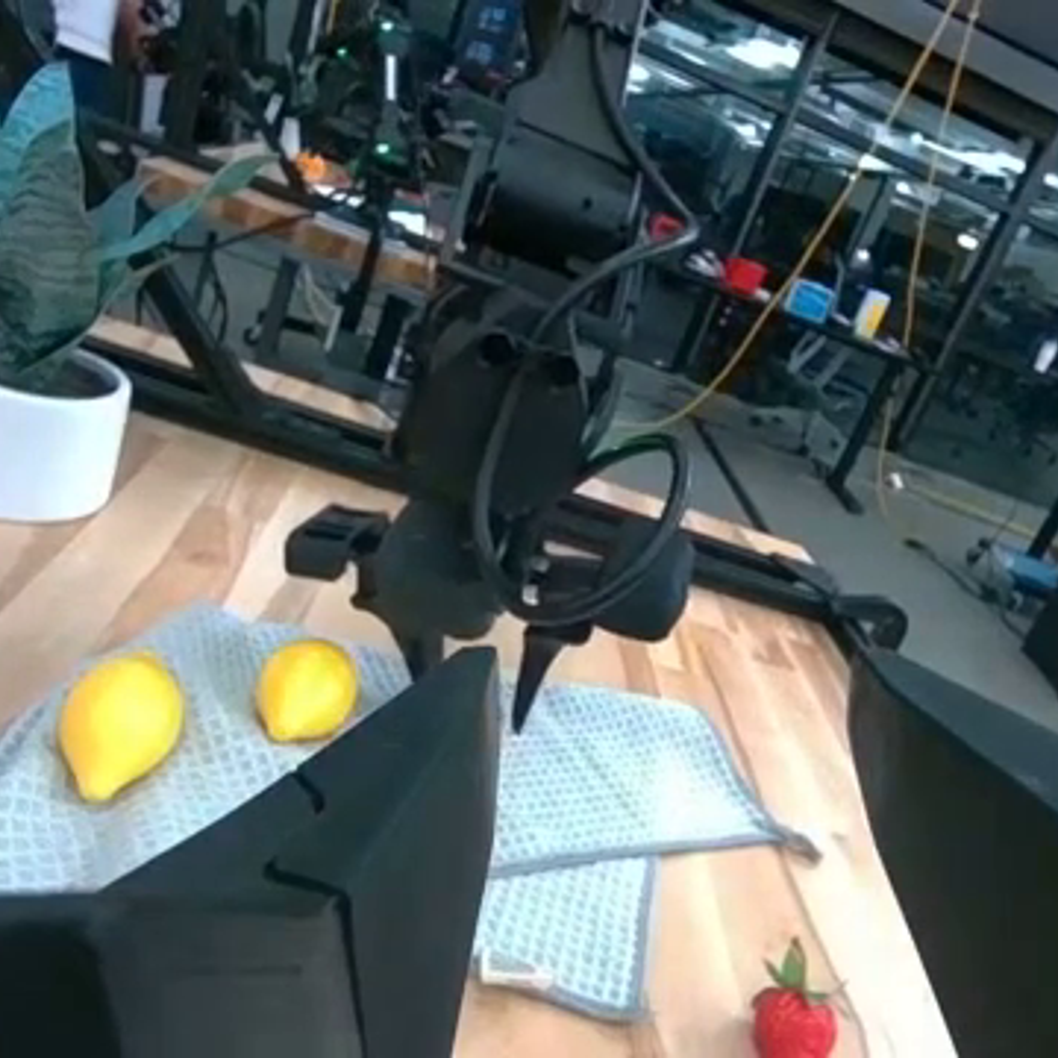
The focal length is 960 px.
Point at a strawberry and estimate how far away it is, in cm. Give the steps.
Location: (794, 1018)
Endpoints: (753, 999), (827, 999)
Span in pixels = 827 − 753 = 74 px
True span ≈ 2.9 cm
Distance = focal length × true span ÷ span in pixels = 960 × 2.9 ÷ 74 = 37.6 cm
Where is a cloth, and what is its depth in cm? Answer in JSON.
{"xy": [624, 792], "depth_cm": 49.7}
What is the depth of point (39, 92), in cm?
50.0
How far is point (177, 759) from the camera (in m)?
0.387
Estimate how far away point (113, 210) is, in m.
0.513
